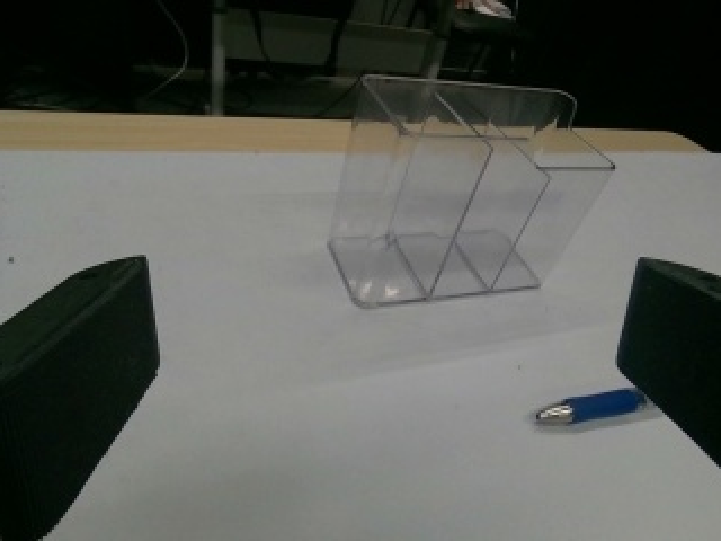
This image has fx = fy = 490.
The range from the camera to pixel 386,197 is 22.1 cm.
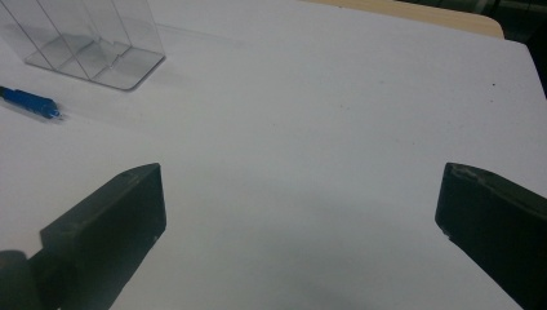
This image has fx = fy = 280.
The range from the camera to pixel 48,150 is 20.6 cm.
